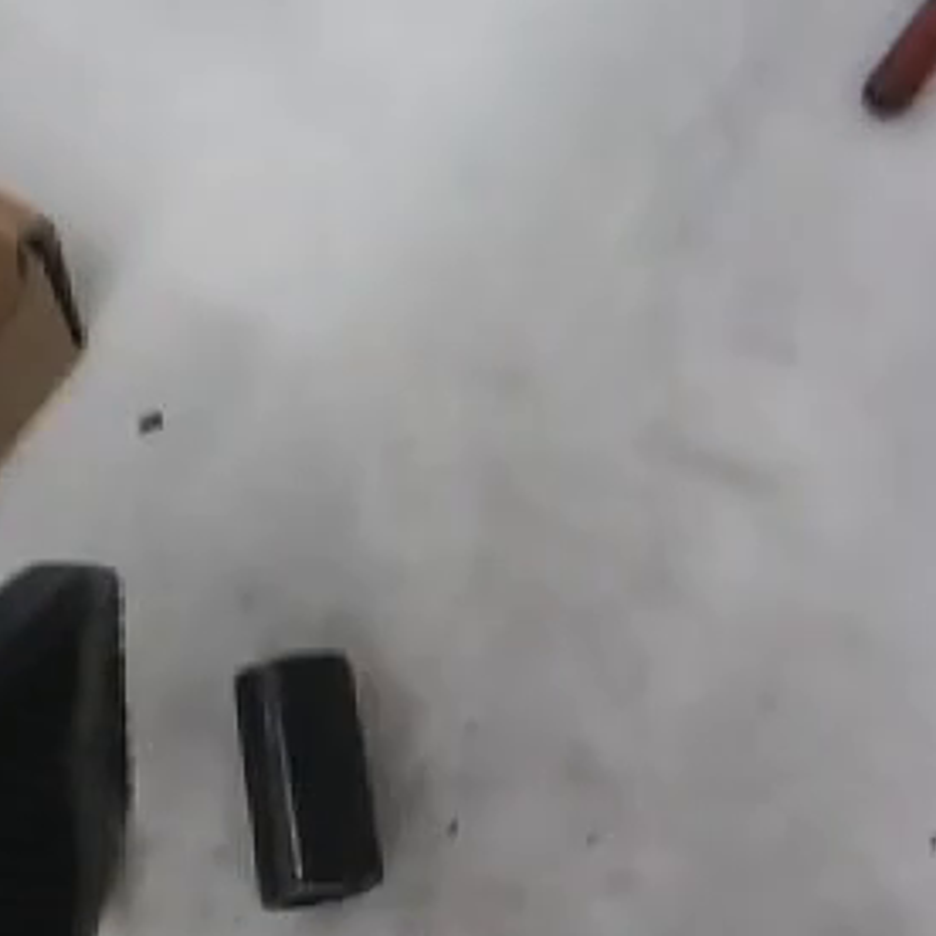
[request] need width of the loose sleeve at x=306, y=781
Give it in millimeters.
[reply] 17 mm.
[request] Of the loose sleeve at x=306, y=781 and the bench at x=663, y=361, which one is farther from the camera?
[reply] The bench.
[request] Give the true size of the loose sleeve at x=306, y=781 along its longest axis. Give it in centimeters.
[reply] 3.4 cm.
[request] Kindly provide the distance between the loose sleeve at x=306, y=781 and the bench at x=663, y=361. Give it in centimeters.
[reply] 9.4 cm.
